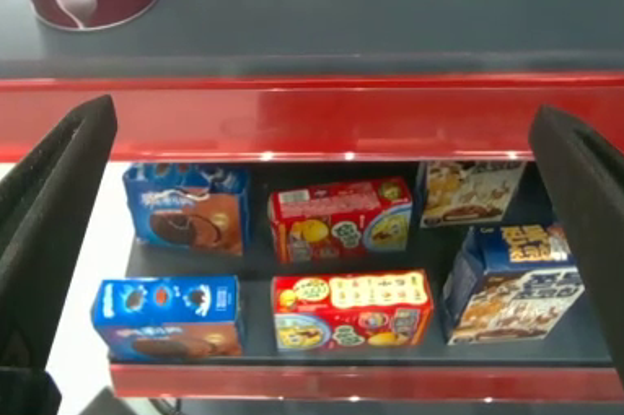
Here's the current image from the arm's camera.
Input: Along whichever side is longest, how long is the chocolate box at pixel (x=166, y=319) in millimeters?
Output: 128 mm
